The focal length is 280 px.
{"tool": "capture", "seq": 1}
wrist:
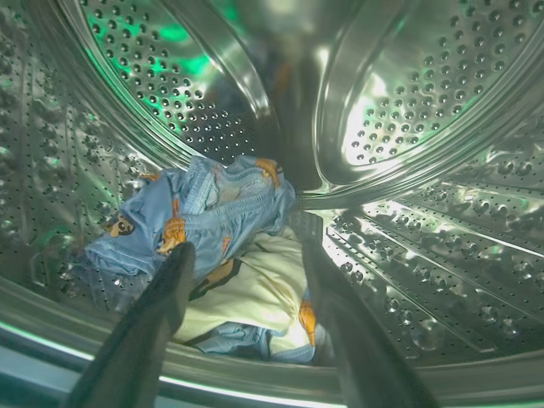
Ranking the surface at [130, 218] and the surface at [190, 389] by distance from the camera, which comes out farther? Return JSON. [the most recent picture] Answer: {"answer": "surface at [130, 218]"}
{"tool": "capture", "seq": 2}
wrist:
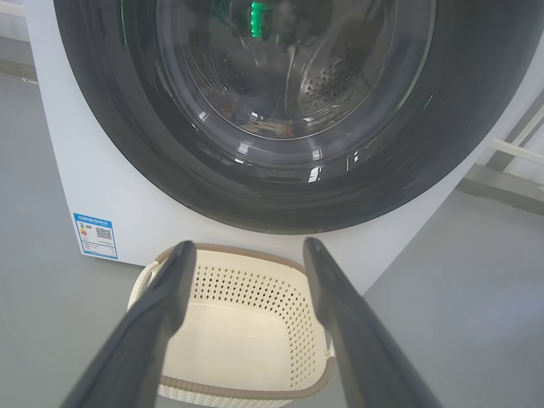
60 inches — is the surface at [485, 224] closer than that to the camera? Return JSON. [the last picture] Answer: {"answer": true}
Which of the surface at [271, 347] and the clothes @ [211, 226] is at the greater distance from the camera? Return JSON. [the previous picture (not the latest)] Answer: {"answer": "clothes @ [211, 226]"}
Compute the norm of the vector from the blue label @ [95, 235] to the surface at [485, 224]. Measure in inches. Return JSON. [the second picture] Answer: {"answer_in": 53.8}
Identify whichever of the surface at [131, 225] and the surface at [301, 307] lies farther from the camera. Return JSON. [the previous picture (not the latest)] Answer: {"answer": "surface at [131, 225]"}
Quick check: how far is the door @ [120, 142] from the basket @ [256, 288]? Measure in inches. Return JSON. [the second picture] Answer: {"answer_in": 13.9}
